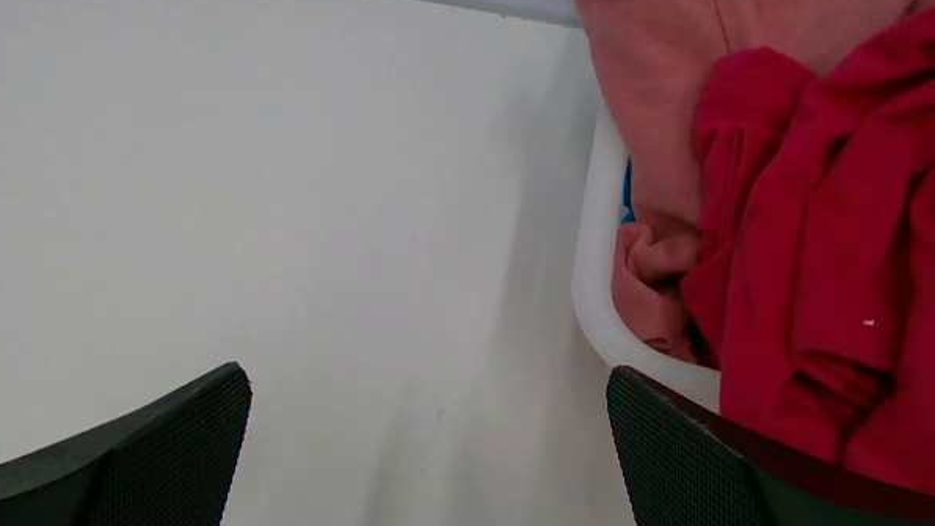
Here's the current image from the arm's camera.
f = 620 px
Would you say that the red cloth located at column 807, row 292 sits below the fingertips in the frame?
No.
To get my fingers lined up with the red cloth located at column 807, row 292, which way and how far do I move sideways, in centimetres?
10.1 cm right.
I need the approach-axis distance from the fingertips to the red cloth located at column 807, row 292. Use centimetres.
Approx. 2.4 cm.
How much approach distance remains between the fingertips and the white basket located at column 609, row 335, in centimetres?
Approx. 4.2 cm.
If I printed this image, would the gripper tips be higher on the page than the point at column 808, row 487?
Yes.
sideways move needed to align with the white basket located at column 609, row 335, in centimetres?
6.1 cm right.
